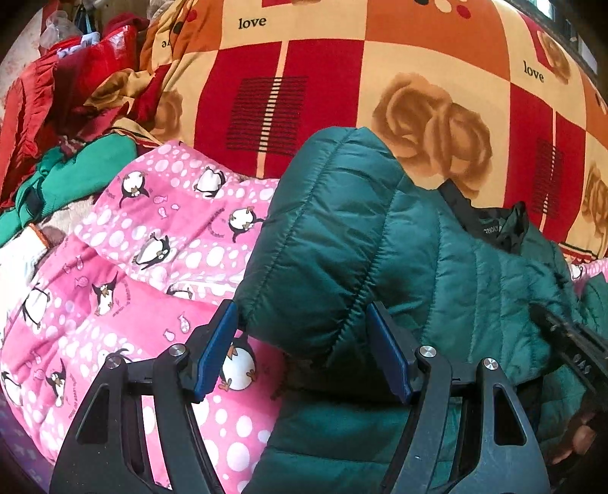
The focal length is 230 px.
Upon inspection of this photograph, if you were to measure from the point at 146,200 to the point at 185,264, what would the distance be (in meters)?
0.126

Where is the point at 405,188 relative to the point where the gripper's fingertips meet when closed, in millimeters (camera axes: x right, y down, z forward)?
(69, -75, 10)

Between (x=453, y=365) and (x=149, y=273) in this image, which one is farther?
(x=149, y=273)

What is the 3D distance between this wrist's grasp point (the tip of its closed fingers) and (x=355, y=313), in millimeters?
33

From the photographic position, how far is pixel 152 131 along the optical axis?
0.345 m

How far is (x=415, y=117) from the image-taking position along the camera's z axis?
0.269 metres

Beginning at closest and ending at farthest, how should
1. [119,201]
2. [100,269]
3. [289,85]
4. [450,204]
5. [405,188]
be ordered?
[405,188] < [100,269] < [119,201] < [450,204] < [289,85]

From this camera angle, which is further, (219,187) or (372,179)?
(219,187)

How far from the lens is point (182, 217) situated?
27.5 cm

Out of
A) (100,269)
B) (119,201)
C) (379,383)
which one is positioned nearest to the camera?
(379,383)

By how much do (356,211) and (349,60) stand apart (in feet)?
1.020

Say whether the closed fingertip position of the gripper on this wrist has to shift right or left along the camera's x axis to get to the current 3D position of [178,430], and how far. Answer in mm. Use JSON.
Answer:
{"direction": "left", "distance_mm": 31}

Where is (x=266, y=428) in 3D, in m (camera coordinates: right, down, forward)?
(-0.024, 0.123, 0.125)

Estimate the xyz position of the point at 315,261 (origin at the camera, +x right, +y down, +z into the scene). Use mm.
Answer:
(7, 6, 109)

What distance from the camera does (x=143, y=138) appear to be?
0.305m

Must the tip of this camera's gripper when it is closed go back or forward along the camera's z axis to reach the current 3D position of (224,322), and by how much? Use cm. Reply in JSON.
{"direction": "back", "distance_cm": 3.6}

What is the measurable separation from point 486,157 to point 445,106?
102 mm

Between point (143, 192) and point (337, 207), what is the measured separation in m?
0.278

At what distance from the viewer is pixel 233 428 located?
4.90 inches

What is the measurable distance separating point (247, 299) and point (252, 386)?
0.086 metres

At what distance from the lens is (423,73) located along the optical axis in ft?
0.789

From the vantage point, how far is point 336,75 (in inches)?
11.08

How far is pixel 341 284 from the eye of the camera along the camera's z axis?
11.0cm

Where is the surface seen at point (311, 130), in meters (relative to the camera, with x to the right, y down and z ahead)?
(0.015, -0.174, 0.313)

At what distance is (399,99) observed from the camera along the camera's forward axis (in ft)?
0.875

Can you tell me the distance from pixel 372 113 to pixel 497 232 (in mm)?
252
